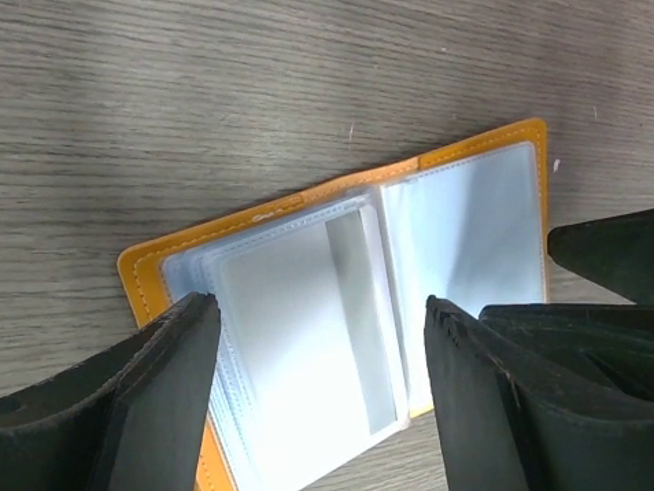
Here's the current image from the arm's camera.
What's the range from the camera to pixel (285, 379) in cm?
Close to 17.5cm.

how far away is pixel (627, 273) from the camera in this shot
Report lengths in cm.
I'd estimate 20.6cm.

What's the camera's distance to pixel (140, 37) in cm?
Its depth is about 13.8cm.

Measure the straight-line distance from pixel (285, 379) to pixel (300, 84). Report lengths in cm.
Looks like 9.3cm.

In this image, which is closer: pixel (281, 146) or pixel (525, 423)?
Pixel (525, 423).

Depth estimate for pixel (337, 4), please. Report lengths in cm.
Around 16.1cm.

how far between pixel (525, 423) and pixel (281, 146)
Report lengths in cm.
approx 11.3cm

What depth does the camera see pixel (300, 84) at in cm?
Approximately 16.2cm.

